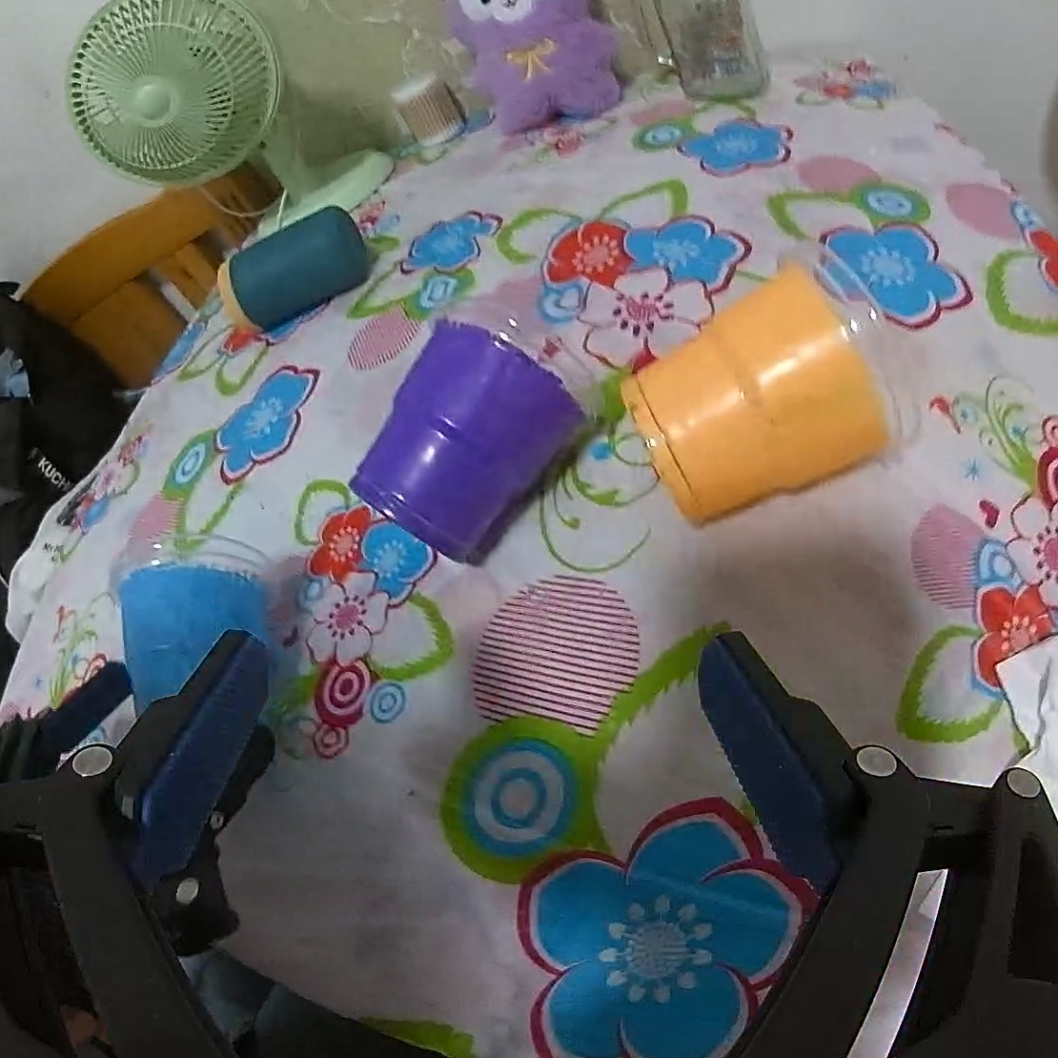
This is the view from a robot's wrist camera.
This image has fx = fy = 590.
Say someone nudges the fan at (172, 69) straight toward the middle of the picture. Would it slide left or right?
right
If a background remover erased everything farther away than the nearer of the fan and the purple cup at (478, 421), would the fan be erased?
yes
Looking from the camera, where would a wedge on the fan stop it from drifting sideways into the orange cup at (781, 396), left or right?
right
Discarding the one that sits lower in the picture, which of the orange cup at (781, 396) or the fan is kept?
the fan
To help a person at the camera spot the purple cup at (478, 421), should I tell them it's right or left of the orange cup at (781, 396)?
left
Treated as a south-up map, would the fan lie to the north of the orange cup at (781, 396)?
no
